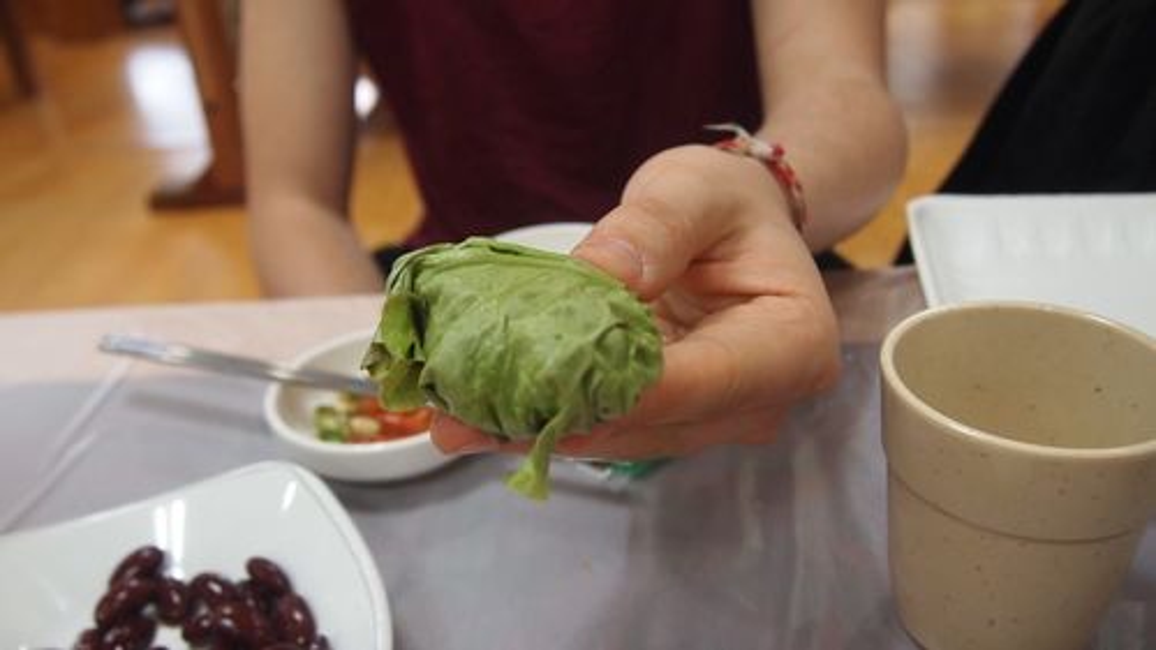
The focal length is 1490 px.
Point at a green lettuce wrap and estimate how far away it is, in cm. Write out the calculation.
Position in the image: (512, 345)
Opposite edges: (382, 318), (657, 375)
Size in the image = √((657 - 382)² + (375 - 318)²) = 281 px
True size ≈ 7.7 cm
Distance from the camera = focal length × true size / size in the image = 1490 × 7.7 / 281 = 40.8 cm
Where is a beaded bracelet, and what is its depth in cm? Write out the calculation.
Position in the image: (771, 163)
Opposite edges: (729, 126), (805, 223)
Size in the image = √((805 - 729)² + (223 - 126)²) = 123 px
True size ≈ 4.7 cm
Distance from the camera = focal length × true size / size in the image = 1490 × 4.7 / 123 = 56.9 cm
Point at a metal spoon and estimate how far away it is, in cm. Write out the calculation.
Position in the image: (232, 364)
Opposite edges: (100, 341), (375, 389)
Size in the image = √((375 - 100)² + (389 - 341)²) = 279 px
True size ≈ 11.5 cm
Distance from the camera = focal length × true size / size in the image = 1490 × 11.5 / 279 = 61.4 cm
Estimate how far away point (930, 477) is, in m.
0.419
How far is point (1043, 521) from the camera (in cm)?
40.6
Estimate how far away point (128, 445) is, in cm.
58.2
